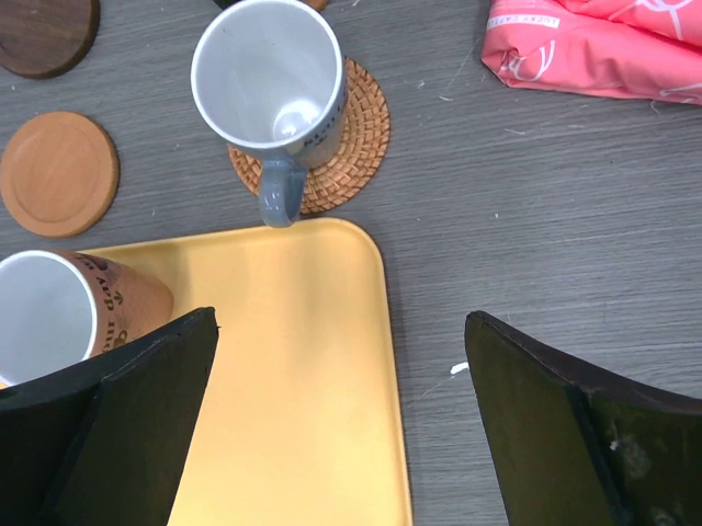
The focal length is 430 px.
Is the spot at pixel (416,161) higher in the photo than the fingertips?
Yes.
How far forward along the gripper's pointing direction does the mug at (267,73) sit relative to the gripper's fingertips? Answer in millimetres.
153 mm.
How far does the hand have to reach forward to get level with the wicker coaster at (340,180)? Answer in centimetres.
13.6 cm.
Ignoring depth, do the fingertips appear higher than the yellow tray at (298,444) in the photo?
Yes.
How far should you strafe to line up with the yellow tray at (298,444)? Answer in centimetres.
Left: 2.7 cm.
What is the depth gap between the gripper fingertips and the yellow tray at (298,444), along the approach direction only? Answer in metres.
0.007 m.
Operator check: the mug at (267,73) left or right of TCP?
Left.
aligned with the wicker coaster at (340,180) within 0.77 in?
No.
